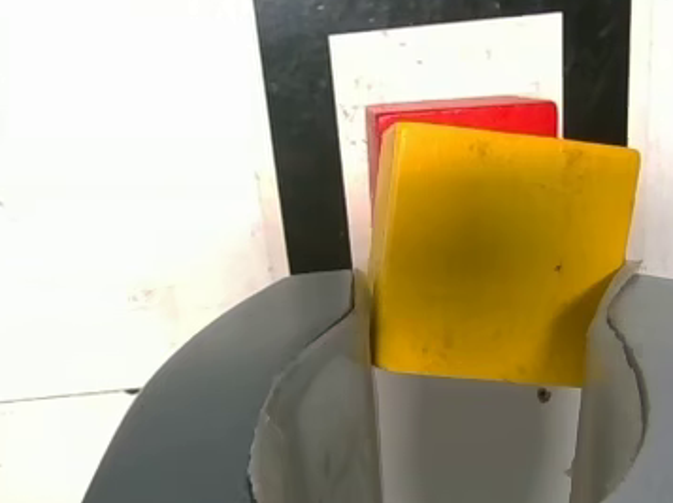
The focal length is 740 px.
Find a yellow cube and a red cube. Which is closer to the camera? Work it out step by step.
Yellow cube: at (498, 230), depth ≈ 11.6 cm
Red cube: at (498, 113), depth ≈ 16.1 cm
Depths: 11.6 < 16.1
Closer to the camera: yellow cube
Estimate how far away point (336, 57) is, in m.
0.190
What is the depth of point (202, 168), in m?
0.199
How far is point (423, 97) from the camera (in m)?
0.195
